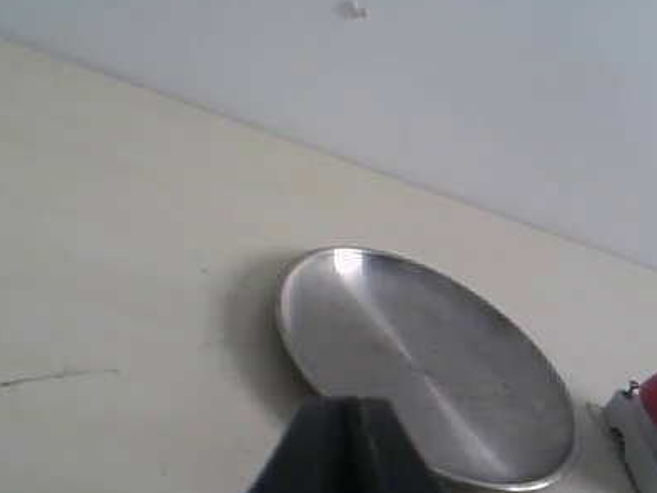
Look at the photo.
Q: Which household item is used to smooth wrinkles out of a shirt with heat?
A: A clothes iron
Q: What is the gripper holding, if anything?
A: Nothing visible
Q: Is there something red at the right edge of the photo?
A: Yes, part of something red is visible at the right edge.
Q: From this vantage point, how far off is the surface at (552, 5) in centimetres? Return JSON.
A: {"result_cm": 65.2}
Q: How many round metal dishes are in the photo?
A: Just one
